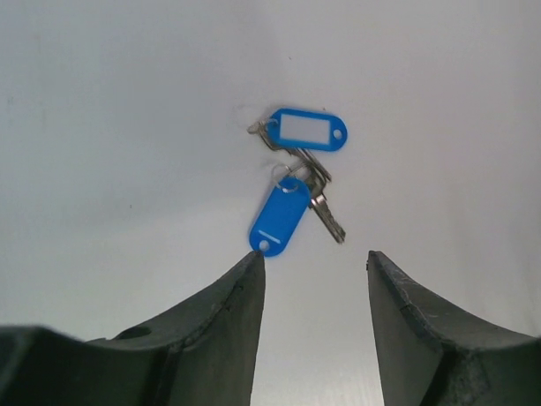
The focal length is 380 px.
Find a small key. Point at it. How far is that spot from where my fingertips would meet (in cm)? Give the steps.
Where the fingertips would meet: pixel (315, 259), depth ≈ 14.9 cm
Small key: pixel (316, 183), depth ≈ 22.9 cm
Forward = object depth - fingertip depth = 22.9 - 14.9 = 8.0 cm
Right of the fingertips ≈ -0.1 cm
Down from the fingertips ≈ -3.6 cm
Straight-line distance = √(forward² + right² + down²) = √(8.0² + (-0.1)² + (-3.6)²) = 8.8 cm
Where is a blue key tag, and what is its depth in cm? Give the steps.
Location: (297, 128)
Edges: (266, 126), (347, 132)
Apparent span = √((347 - 266)² + (132 - 126)²) = 81 px
True span ≈ 4.9 cm
Depth = focal length × true span / apparent span = 380 × 4.9 / 81 = 23.0 cm
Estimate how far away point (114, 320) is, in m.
0.199
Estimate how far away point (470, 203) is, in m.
0.259
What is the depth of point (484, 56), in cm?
26.4
